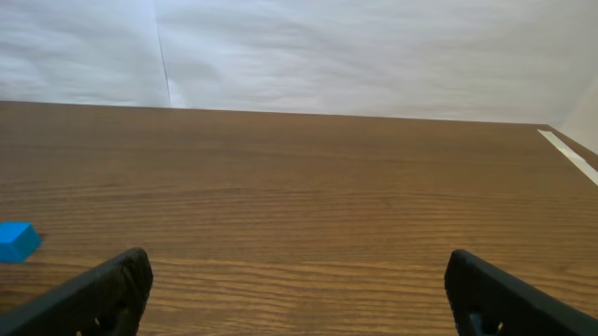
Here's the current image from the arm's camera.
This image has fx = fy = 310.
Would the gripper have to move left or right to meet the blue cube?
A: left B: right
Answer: A
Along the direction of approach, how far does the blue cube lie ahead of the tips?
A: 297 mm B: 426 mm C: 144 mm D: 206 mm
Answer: C
